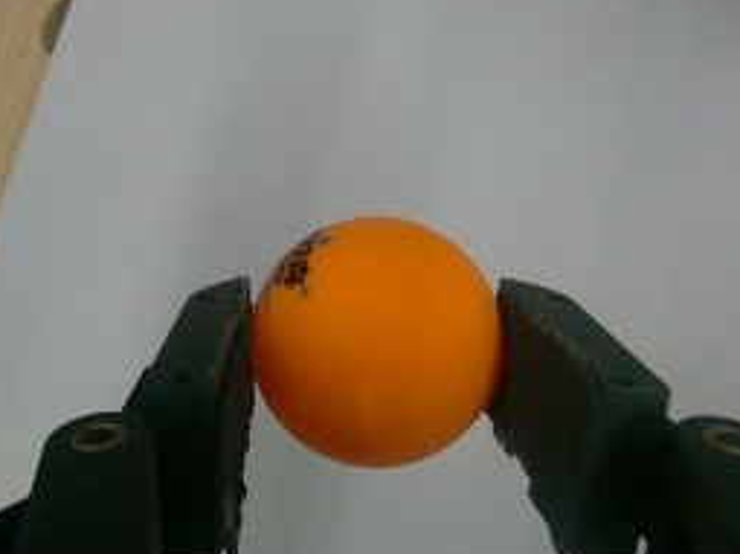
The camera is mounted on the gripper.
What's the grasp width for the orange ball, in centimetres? 3.4
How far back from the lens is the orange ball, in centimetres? 7.8
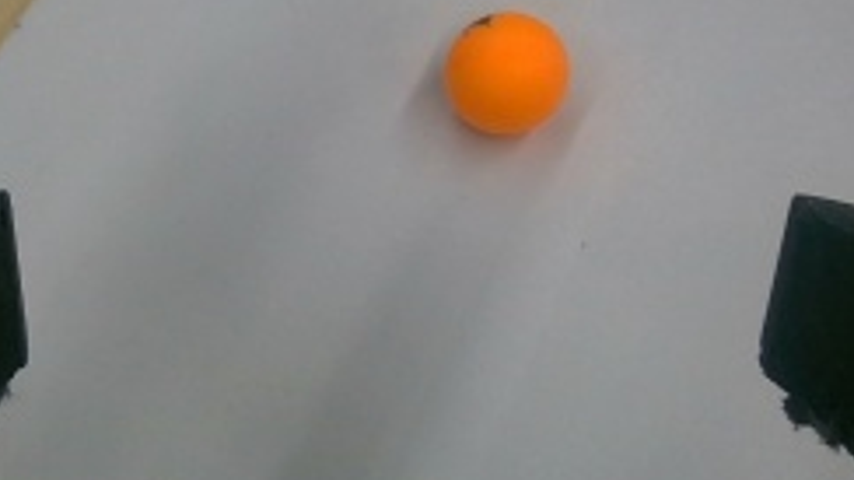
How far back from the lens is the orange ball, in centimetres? 23.7
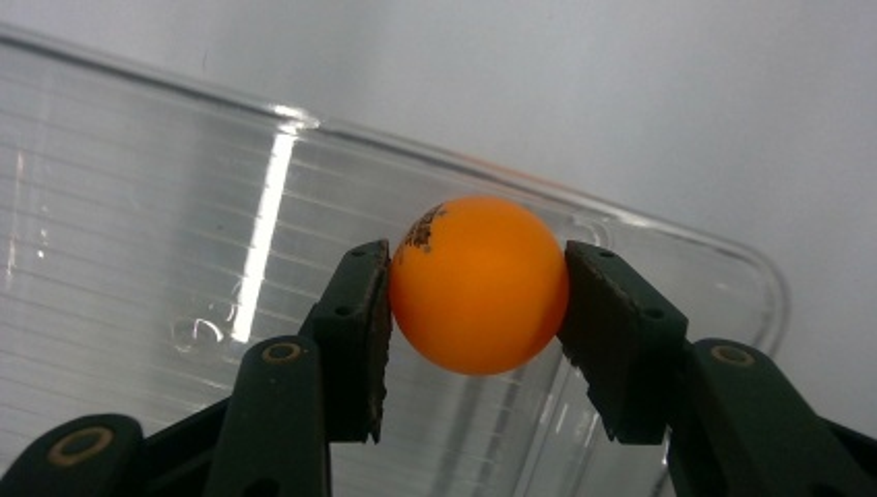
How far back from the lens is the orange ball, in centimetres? 7.5
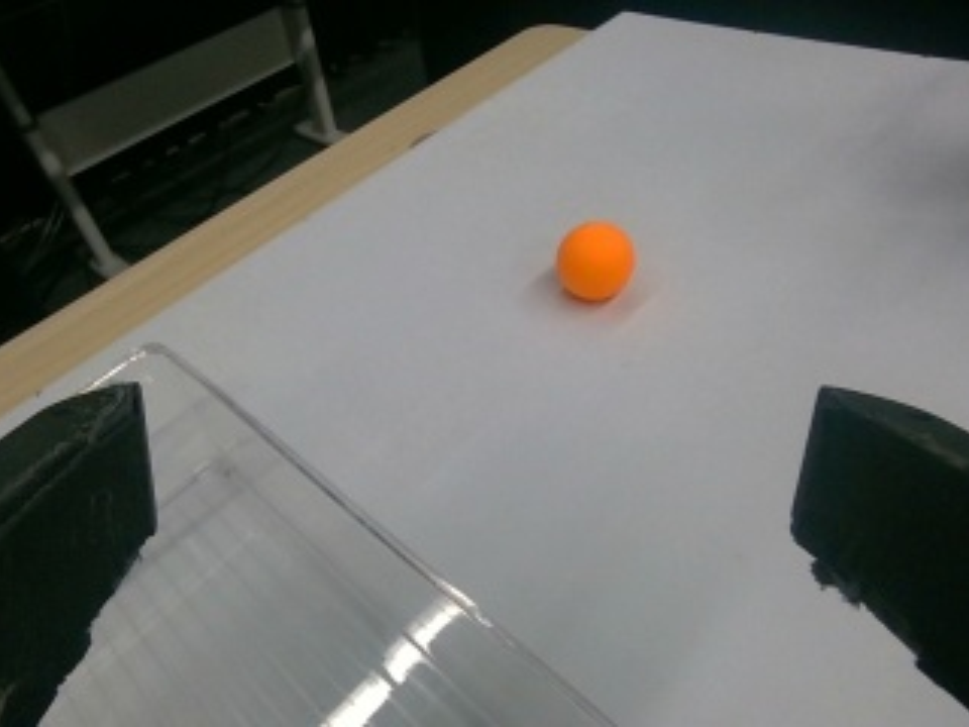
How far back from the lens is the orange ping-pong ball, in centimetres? 33.3
